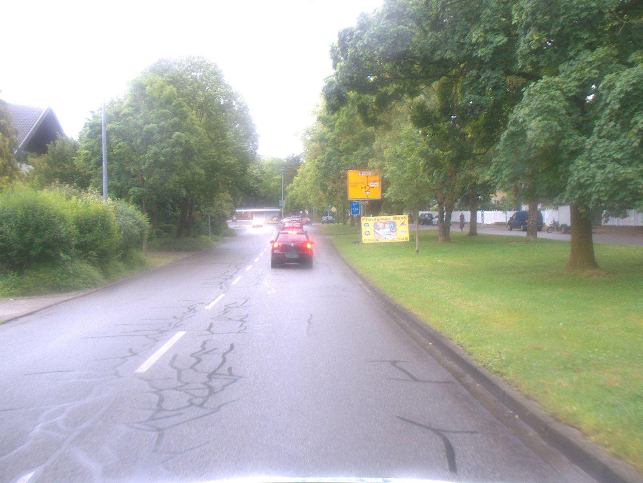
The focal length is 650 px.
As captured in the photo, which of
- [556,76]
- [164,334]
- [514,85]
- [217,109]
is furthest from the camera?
[217,109]

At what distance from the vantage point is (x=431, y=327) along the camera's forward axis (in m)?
10.0

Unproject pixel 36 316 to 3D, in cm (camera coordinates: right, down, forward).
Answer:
(-562, 140, 1268)

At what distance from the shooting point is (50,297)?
16488 millimetres

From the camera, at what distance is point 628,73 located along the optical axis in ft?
42.7

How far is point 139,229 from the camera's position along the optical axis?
26.9 meters

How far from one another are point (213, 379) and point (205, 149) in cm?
3351

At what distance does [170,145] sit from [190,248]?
1283cm

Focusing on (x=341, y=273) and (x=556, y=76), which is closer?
(x=556, y=76)

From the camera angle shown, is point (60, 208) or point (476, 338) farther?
point (60, 208)

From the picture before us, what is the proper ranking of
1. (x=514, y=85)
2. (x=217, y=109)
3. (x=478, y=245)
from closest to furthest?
1. (x=514, y=85)
2. (x=478, y=245)
3. (x=217, y=109)

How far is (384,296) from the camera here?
15.2 m

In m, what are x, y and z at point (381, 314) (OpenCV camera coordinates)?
(1.12, 1.31, 12.22)

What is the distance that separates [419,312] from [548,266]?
1024 cm

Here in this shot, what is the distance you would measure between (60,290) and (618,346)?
48.6ft

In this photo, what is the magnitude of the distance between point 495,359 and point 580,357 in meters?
0.88

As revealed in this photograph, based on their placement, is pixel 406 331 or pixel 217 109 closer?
pixel 406 331

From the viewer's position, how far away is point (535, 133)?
45.2 feet

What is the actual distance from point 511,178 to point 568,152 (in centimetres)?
335

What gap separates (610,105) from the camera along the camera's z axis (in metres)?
13.6

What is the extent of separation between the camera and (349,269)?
25.8 m

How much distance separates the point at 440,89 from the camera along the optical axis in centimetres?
2287

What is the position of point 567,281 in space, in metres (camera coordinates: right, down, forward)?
(6.04, 0.94, 16.09)
